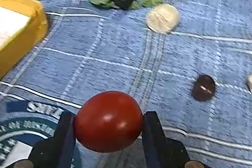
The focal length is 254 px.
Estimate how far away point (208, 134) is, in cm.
21.5
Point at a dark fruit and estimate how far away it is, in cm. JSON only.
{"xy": [204, 88], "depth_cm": 23.7}
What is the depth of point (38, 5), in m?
0.346
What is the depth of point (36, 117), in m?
0.250
